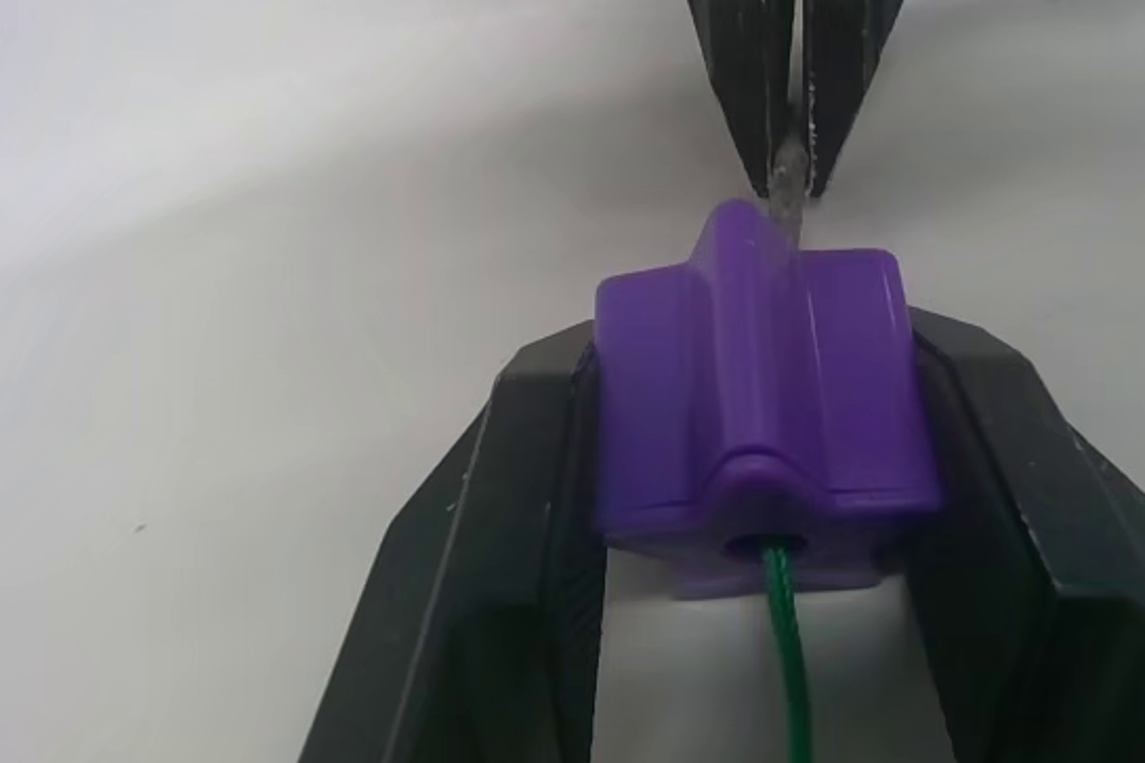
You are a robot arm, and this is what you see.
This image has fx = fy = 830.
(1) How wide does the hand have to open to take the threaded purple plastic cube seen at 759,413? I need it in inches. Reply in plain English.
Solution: The real-world width of the threaded purple plastic cube seen at 759,413 is close to 1.2 inches.
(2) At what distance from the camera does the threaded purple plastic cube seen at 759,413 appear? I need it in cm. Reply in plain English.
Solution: Along the camera's viewing axis, the threaded purple plastic cube seen at 759,413 is 6.8 centimetres out.
